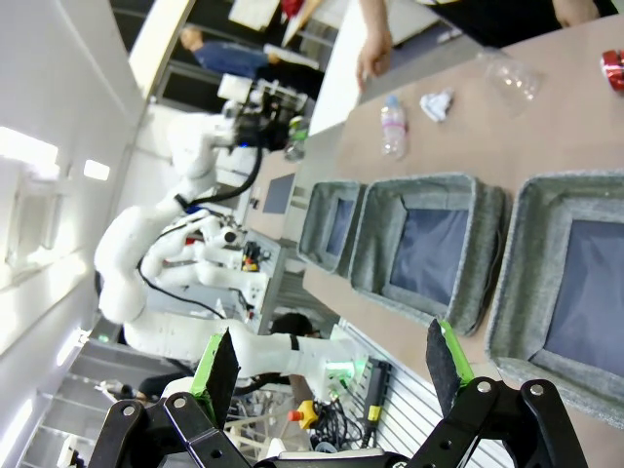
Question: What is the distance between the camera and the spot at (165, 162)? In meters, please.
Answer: approx. 5.83 m

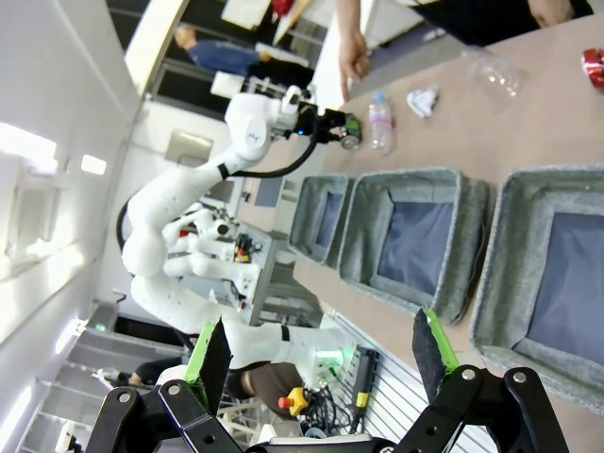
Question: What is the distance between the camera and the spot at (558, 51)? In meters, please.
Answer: approx. 0.36 m

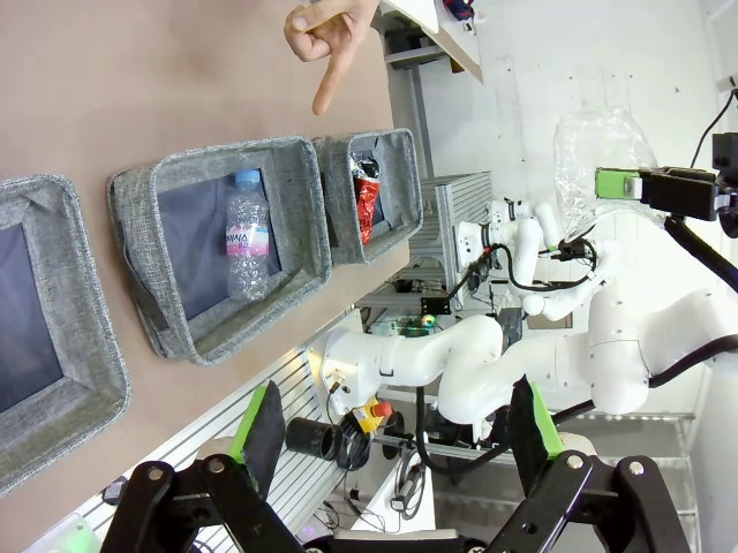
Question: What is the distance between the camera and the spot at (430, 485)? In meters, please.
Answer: approx. 1.32 m

